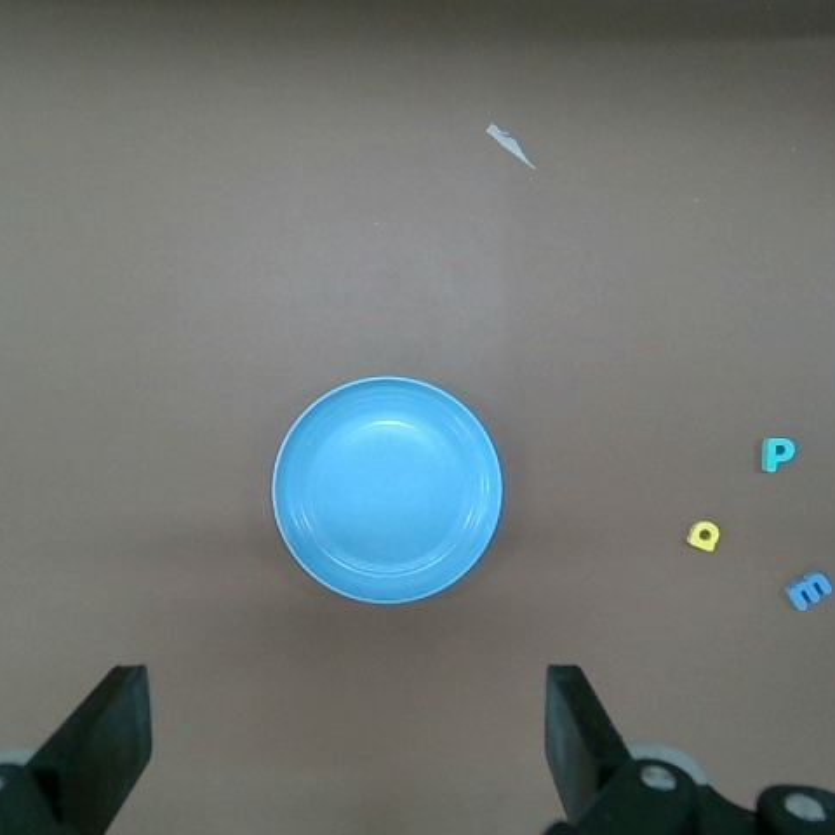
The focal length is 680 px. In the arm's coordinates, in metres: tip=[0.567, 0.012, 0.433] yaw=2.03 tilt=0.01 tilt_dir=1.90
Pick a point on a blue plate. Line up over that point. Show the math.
Blue plate: pixel (388, 477)
Where the gripper would land: (376, 452)
Offset right in the picture: about 0.011 m
Offset up in the picture: about -0.023 m
Picture right, in the arm's axes = (cos(yaw), sin(yaw)) = (cos(2.03), sin(2.03)) = (-0.443, 0.896)
Picture up, in the arm's axes = (-sin(yaw), cos(yaw)) = (-0.896, -0.443)
Move = offset right * picture right + offset up * picture up = 0.011 * (-0.443, 0.896) + (-0.023) * (-0.896, -0.443) = (0.016, 0.020) m
Goal = tip + move = (0.567, 0.012) + (0.016, 0.020) = (0.583, 0.032) m
Distance to move = sqrt(0.016^2 + 0.020^2) = 0.026 m
Lined up before the move (within 0.02 m)? 0.026 >= 0.02, so no
